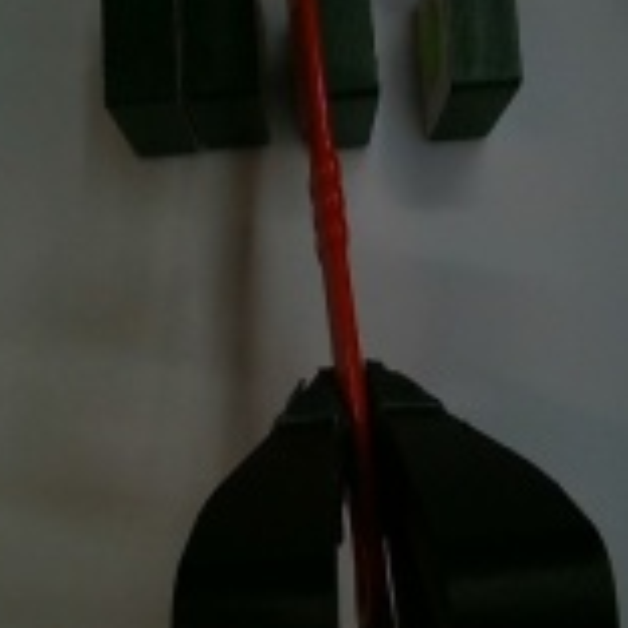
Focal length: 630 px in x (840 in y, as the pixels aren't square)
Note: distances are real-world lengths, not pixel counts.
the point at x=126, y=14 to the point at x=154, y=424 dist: 3.7 in
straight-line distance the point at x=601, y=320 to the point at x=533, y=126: 2.1 in
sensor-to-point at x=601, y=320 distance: 8.1 in
